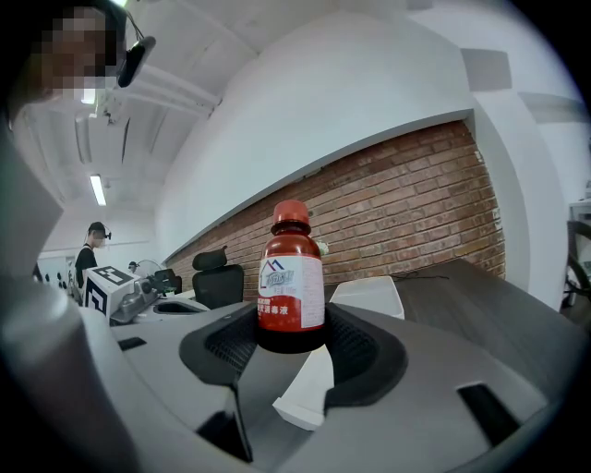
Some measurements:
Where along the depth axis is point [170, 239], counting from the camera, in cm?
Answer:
221.2 centimeters
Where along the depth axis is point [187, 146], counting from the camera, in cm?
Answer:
160.7 centimeters
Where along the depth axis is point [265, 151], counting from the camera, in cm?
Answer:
83.4 centimeters
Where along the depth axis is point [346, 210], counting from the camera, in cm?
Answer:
74.6 centimeters
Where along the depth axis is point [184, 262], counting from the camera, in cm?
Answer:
215.9 centimeters
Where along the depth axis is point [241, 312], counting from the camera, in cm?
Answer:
7.6 centimeters
